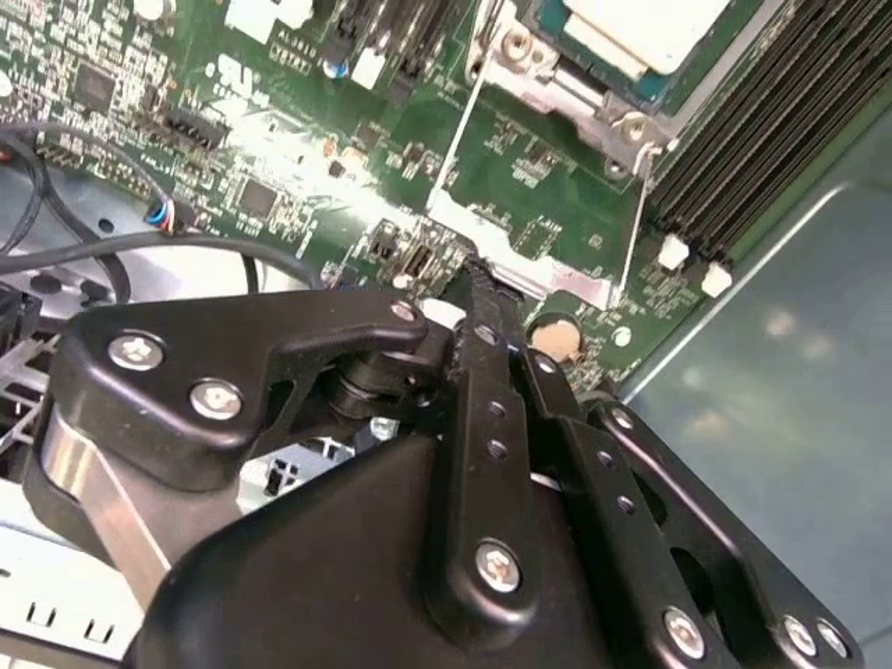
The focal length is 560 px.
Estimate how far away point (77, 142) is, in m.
0.183
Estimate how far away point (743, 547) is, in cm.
9.5
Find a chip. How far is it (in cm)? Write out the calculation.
Location: (94, 87)
Edges: (87, 107), (99, 72)
Size in the image = sqrt((99 - 87)^2 + (107 - 72)^2) = 37 px
Real size: about 1.2 cm
Depth = focal length * real size / size in the image = 560 * 1.2 / 37 = 18.2 cm
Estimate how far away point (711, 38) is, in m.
0.164
